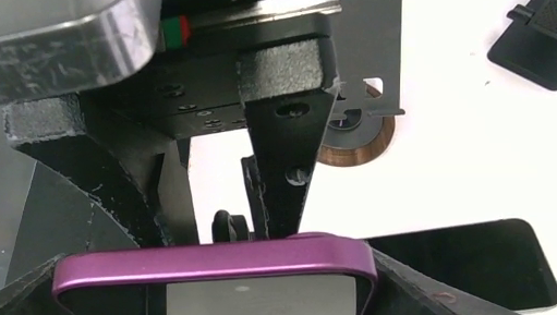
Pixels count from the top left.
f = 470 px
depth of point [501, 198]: 16.0 in
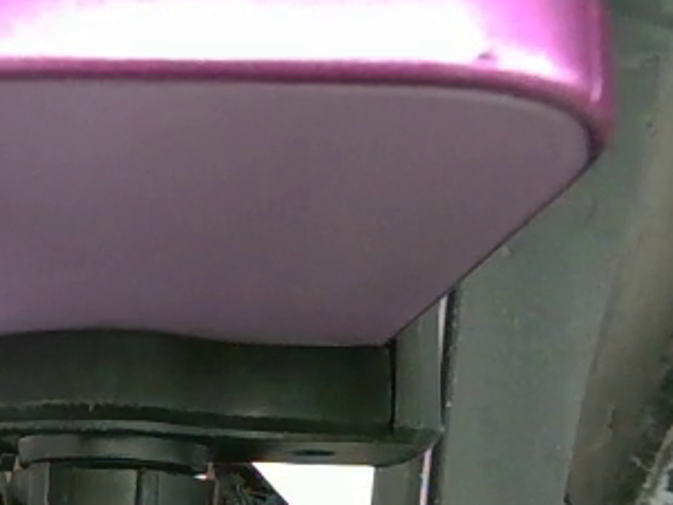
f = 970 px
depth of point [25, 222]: 2.6 in
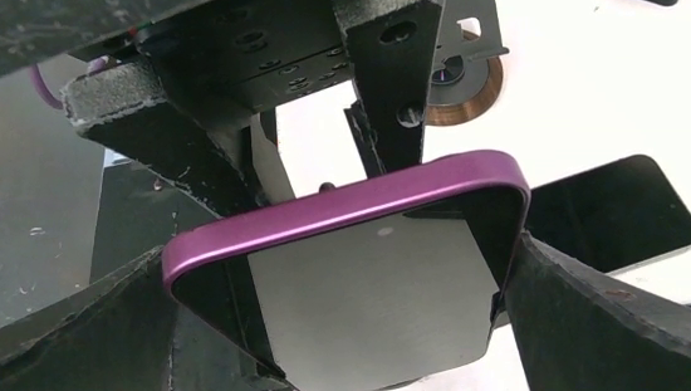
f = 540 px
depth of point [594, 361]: 3.0 in
